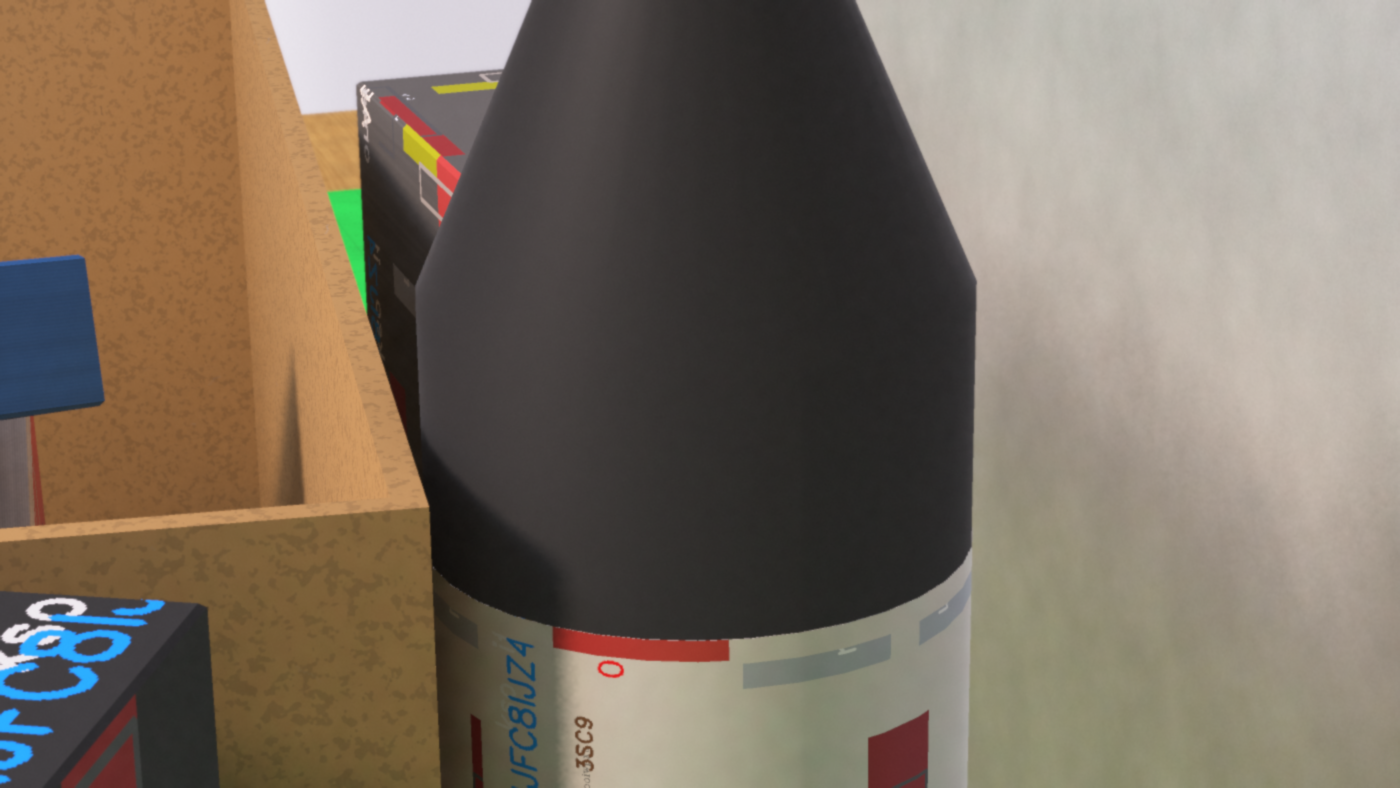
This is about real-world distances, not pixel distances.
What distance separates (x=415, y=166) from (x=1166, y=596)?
17.68 inches

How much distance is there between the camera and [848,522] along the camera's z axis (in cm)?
38.9

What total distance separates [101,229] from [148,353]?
35mm

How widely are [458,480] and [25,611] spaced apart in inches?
2.83

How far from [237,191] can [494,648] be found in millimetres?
385

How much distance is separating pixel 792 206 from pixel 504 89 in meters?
0.044

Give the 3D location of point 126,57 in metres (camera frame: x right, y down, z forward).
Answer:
(-0.141, -0.083, 0.750)

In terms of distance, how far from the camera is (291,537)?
377 millimetres

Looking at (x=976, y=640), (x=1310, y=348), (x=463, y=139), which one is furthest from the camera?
(x=976, y=640)

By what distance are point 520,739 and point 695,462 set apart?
0.160 feet

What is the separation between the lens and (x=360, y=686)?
0.385m

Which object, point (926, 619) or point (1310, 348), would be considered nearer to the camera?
point (926, 619)

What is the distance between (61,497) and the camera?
2.567 ft

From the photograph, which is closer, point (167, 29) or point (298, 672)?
point (298, 672)

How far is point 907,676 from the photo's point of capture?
40.3cm

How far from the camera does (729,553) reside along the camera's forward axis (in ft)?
1.263

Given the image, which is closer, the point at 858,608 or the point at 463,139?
the point at 858,608

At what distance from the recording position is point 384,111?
1.861 feet

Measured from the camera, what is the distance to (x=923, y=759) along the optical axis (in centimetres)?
41.0

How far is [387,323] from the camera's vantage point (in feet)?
1.923

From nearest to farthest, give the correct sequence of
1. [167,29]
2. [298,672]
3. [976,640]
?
[298,672], [167,29], [976,640]

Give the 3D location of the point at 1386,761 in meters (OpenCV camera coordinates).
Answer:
(0.184, 0.099, 0.819)

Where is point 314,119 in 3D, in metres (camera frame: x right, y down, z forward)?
(-0.646, -0.460, 5.105)
